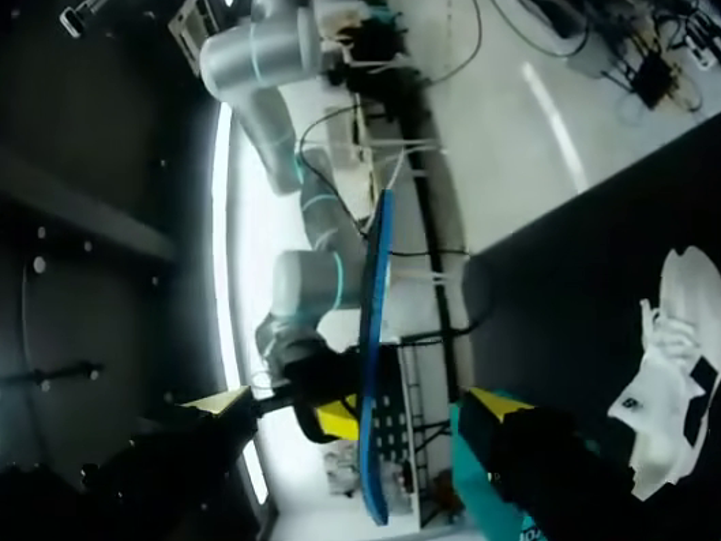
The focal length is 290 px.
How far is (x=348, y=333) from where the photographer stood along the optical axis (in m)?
3.02

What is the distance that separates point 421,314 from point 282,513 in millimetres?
3276

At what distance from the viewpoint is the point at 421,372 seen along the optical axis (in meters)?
3.04

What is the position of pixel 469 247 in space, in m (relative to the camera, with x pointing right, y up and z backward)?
(0.983, 0.216, -2.469)

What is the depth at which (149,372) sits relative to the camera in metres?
2.21

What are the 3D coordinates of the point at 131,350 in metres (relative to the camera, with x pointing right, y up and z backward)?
(-2.185, -0.732, -2.021)

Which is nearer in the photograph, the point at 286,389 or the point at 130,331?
the point at 286,389

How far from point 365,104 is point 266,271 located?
2316 millimetres

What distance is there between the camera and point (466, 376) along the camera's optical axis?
9.071 feet

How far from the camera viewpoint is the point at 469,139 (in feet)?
6.87

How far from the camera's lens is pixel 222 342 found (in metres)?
2.57

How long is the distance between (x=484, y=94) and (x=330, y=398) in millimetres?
2198

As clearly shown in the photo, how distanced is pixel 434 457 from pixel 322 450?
53.51 inches

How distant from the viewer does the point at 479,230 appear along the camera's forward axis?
7.360 ft

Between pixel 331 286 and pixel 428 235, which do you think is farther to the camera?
pixel 428 235

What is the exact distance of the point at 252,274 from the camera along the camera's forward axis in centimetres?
313.8

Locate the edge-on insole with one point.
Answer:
[376, 292]

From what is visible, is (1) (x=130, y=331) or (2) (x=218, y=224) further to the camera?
(2) (x=218, y=224)
